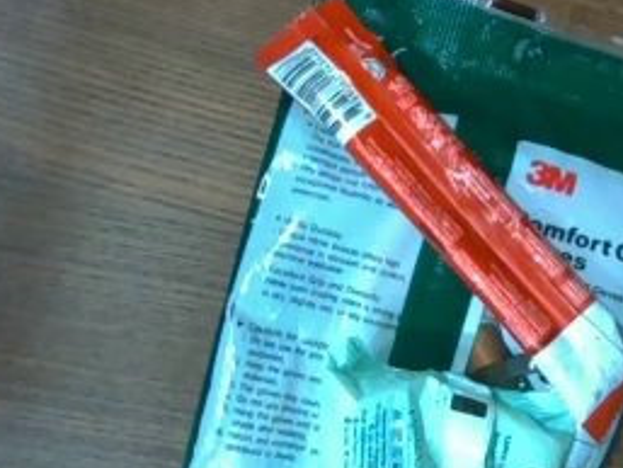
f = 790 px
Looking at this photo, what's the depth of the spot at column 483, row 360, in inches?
Relative to the camera, the spot at column 483, row 360 sits at a depth of 9 in.
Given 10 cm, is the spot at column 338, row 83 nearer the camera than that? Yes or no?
no
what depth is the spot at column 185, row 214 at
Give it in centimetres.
From where the picture was taken, the spot at column 185, row 214 is about 26 cm away.
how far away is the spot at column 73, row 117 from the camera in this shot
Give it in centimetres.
The range from the camera to the spot at column 73, row 117 is 27 cm.
